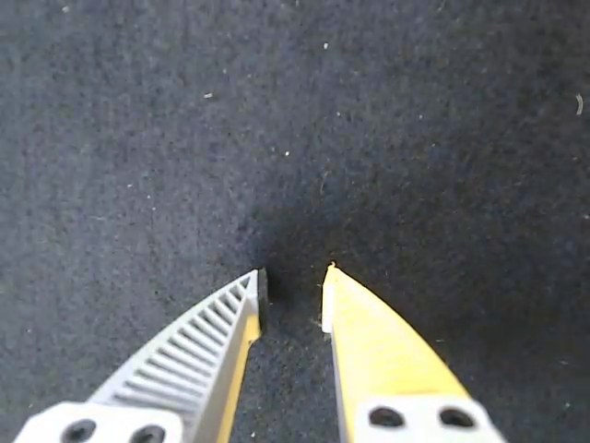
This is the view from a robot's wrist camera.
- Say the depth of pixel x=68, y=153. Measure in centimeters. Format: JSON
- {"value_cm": 11.3}
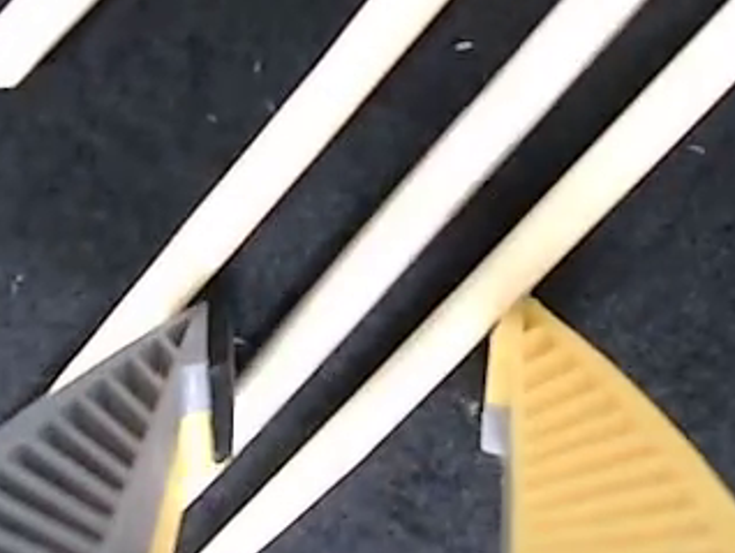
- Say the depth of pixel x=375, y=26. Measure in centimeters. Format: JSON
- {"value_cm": 10.0}
